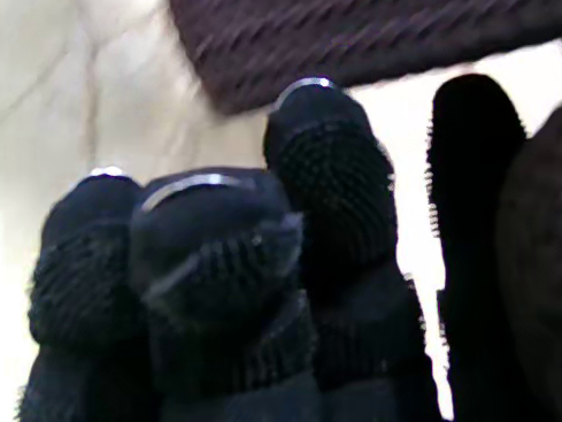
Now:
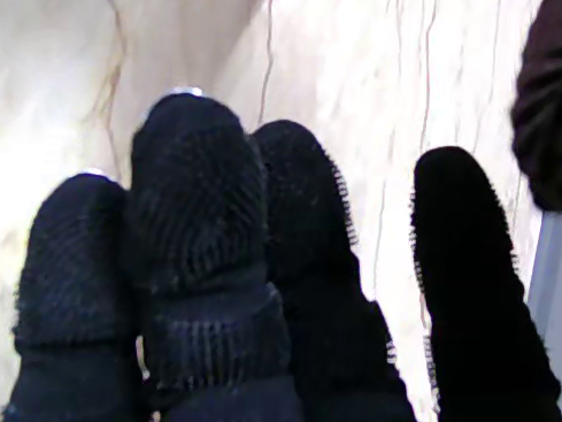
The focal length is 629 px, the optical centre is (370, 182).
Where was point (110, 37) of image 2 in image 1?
hidden
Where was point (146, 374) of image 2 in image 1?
on the gripper
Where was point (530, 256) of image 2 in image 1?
out of view
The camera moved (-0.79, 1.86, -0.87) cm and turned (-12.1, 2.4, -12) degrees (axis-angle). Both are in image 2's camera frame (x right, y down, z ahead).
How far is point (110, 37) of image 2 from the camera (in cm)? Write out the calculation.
Match in image 1: hidden, so can't triangulate
Depth by eye ≈ 17.9 cm
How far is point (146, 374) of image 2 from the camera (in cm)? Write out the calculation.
Match in image 1: it moves with the camera, so can't triangulate
Depth by eye ≈ 8.2 cm
